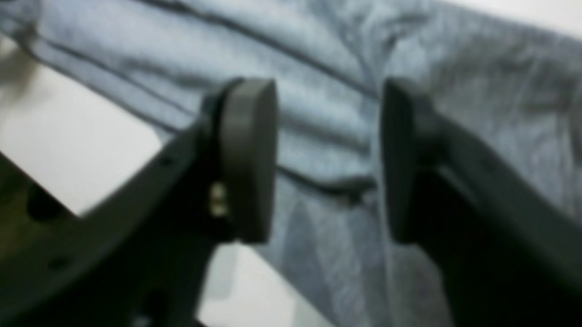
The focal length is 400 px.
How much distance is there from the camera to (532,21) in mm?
192

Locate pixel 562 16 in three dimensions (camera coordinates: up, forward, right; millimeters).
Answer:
(76, 187, 141)

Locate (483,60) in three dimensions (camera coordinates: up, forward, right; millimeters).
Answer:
(54, 196, 102)

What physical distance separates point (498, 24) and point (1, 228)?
69.76 inches

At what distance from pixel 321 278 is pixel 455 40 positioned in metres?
0.152

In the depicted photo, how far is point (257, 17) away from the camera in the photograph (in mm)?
256

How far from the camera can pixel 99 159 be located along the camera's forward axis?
0.306 m

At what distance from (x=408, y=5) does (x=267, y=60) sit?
0.313 ft

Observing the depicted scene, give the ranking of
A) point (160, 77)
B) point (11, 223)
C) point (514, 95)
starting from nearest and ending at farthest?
point (514, 95) < point (160, 77) < point (11, 223)

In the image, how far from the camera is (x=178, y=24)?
29.0 cm

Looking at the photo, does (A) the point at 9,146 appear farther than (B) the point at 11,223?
No

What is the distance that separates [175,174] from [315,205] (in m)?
0.162

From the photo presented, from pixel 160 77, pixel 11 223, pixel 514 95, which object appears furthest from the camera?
pixel 11 223

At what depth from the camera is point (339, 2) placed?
23.5 centimetres

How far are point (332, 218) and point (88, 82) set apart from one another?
22.4 centimetres

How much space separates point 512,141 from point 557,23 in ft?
0.228

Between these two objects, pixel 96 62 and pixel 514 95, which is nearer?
pixel 514 95

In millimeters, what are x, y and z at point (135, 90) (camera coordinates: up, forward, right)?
(55, 298, -114)

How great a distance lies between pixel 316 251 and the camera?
23.4 cm

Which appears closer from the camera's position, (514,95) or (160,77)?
(514,95)

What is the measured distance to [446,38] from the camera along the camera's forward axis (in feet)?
0.670

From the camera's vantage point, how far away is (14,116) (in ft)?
1.151

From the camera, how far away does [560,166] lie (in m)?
0.178
